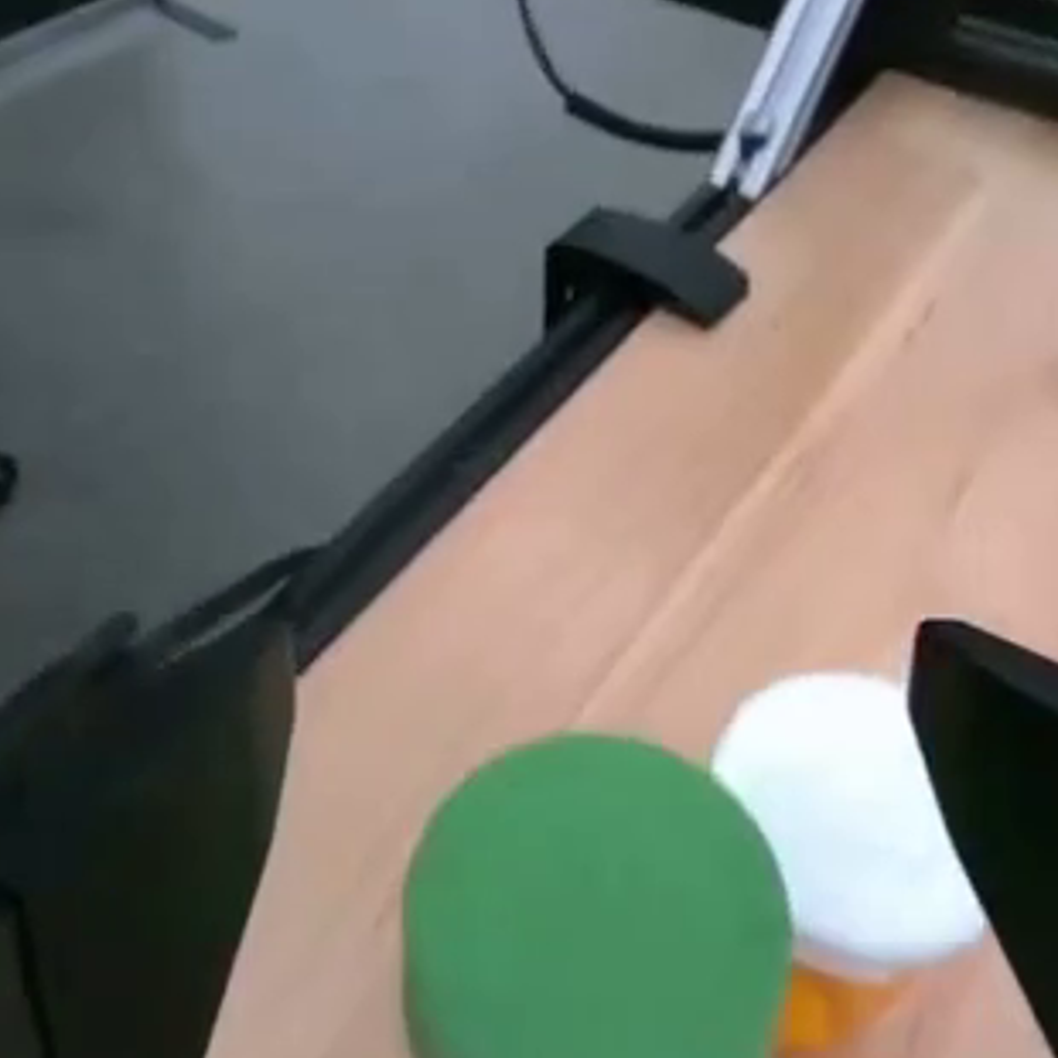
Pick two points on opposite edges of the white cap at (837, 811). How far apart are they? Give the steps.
Physical size ≈ 4.2 cm
Endpoints: (790, 680), (894, 969)
Size in pixels = √((894 − 790)² + (969 − 680)²) = 307 px
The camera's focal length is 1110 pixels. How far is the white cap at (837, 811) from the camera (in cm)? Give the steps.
Distance = focal length × physical size / size in pixels = 1110 × 4.2 / 307 = 15.2 cm
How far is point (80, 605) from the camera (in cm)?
121.0
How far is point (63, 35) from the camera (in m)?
2.07
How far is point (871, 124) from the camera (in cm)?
41.0
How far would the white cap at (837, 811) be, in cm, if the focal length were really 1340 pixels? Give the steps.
Distance = focal length × physical size / size in pixels = 1340 × 4.2 / 307 = 18.3 cm
